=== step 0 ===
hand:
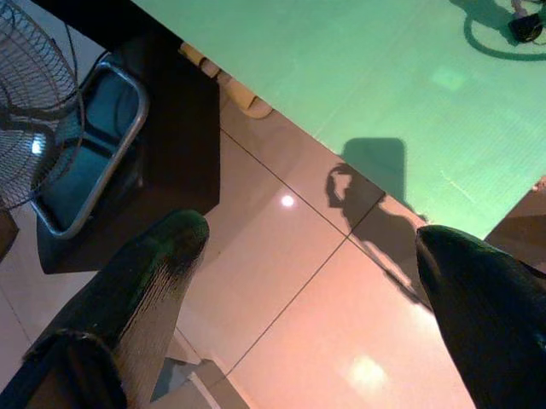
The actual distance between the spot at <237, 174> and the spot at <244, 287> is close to 0.31 m.
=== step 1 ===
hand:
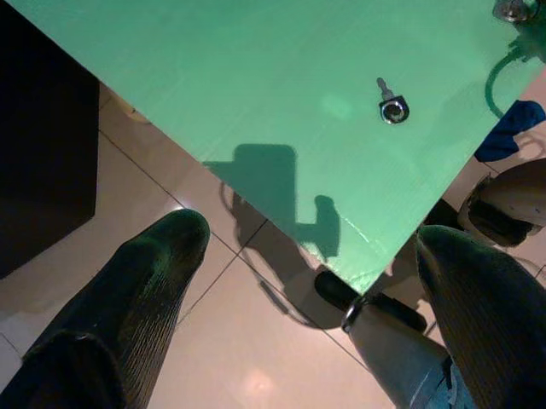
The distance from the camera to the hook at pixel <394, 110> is 0.27 m.
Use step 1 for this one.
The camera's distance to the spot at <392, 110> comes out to 0.27 m.
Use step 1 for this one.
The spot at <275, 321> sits 0.76 m from the camera.
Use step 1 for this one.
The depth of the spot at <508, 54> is 0.27 m.
